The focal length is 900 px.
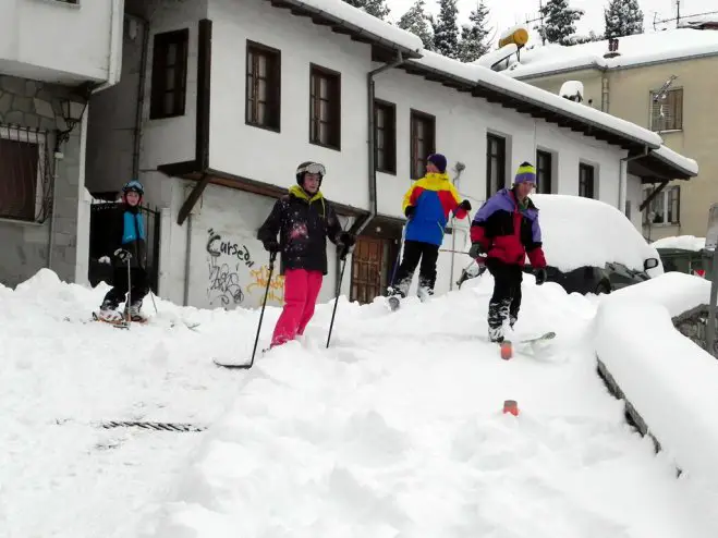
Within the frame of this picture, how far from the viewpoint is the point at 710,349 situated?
8.00 meters

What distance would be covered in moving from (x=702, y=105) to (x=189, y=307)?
2546 cm

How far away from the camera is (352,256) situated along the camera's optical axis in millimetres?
18031

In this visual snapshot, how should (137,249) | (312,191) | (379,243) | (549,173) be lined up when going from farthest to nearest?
1. (549,173)
2. (379,243)
3. (137,249)
4. (312,191)

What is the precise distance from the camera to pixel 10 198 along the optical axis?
13.2 metres

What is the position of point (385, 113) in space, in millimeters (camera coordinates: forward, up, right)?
(19062, 3290, 554)

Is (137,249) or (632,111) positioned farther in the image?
(632,111)

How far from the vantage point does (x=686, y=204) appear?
32938 millimetres

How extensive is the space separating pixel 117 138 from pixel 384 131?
19.3 feet

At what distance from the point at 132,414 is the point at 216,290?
9153mm

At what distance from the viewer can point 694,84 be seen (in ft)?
106

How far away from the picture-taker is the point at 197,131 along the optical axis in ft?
47.4

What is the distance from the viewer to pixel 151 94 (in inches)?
603

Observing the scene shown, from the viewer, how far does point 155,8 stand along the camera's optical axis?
50.8 ft

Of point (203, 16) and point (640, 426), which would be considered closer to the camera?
point (640, 426)

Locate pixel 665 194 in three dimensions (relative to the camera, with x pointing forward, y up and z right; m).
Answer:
(33.47, 2.78, 11.39)

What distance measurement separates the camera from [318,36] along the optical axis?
16.8 metres

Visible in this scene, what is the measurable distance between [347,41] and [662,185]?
1460 cm

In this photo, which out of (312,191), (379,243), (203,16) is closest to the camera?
(312,191)

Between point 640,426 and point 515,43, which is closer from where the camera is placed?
point 640,426

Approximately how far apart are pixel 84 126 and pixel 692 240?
20.4m

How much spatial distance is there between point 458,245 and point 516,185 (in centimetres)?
1133

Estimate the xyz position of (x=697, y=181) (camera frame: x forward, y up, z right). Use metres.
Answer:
(32.72, 3.19, 12.32)
